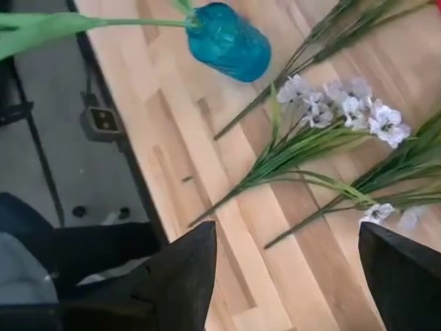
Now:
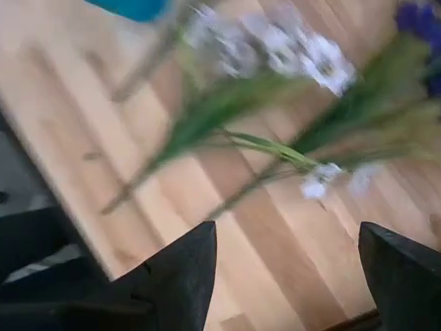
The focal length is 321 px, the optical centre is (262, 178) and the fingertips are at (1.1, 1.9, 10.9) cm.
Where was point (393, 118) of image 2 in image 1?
out of view
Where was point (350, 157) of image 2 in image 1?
[402, 199]
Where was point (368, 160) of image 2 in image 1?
[417, 203]
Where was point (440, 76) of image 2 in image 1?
out of view
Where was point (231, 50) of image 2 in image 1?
[312, 109]
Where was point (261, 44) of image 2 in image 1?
[337, 106]
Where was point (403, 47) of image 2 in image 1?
out of view
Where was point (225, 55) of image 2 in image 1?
[308, 112]
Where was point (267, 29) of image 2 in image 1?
[343, 95]
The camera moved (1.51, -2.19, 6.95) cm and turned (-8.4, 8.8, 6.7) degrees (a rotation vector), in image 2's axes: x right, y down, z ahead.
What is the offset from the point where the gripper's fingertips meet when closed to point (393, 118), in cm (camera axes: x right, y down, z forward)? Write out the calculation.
In image 1: out of view, so can't triangulate
Estimated depth ~ 23.9 cm
Right of the camera = (x - centre x) * depth / focal length = (393 - 262) * 23.9 / 321 = 9.8 cm
Down from the camera = (y - centre y) * depth / focal length = (118 - 178) * 23.9 / 321 = -4.5 cm
From the fingertips = (right, down, depth) - fingertips = (9.8, -4.5, 23.9) - (1.1, 1.9, 10.9) = (8.7, -6.4, 13.0) cm
Would closing now pinch that exact spot? no
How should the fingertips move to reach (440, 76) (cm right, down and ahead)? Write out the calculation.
In image 1: out of view, so can't triangulate
Estimated depth ~ 21.6 cm
Right of the camera = (x - centre x) * depth / focal length = (440 - 262) * 21.6 / 321 = 12.0 cm
Down from the camera = (y - centre y) * depth / focal length = (76 - 178) * 21.6 / 321 = -6.9 cm
From the fingertips = (right, down, depth) - fingertips = (12.0, -6.9, 21.6) - (1.1, 1.9, 10.9) = (10.9, -8.8, 10.7) cm
Would closing now pinch that exact spot? no
